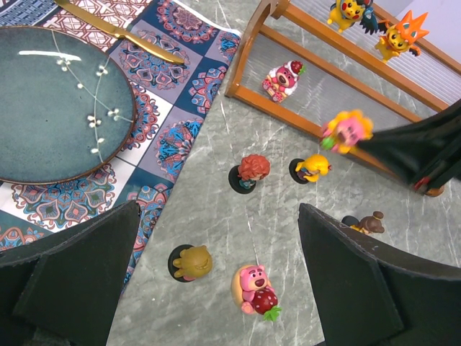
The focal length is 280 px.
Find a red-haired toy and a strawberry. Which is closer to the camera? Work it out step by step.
Red-haired toy: pixel (253, 169), depth ≈ 38.9 cm
Strawberry: pixel (264, 302), depth ≈ 33.6 cm
Compare the depths: 33.6 < 38.9
Closer: strawberry
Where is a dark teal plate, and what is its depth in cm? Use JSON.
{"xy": [50, 145], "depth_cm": 33.5}
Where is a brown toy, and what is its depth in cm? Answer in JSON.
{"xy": [189, 262], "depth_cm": 31.8}
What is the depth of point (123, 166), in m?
0.371
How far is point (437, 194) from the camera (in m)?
0.586
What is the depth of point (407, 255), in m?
0.080
